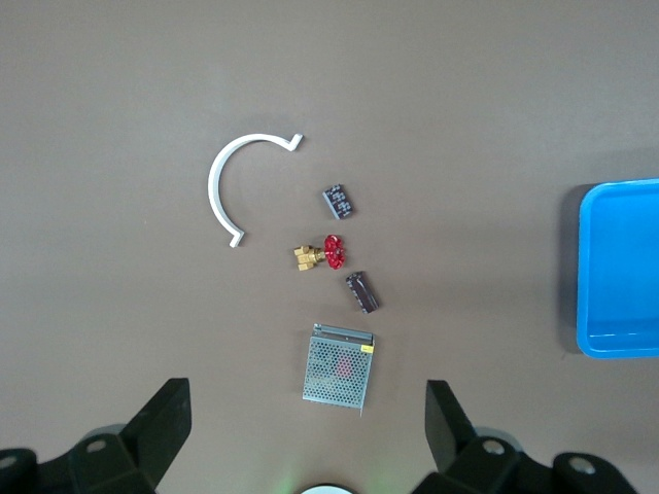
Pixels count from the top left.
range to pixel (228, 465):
28.3 in.
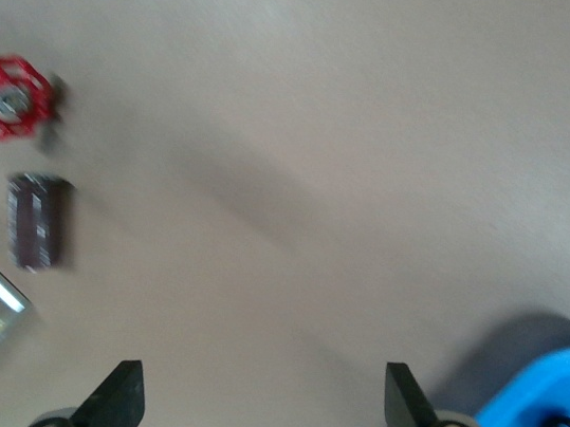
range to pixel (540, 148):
9.1 in.
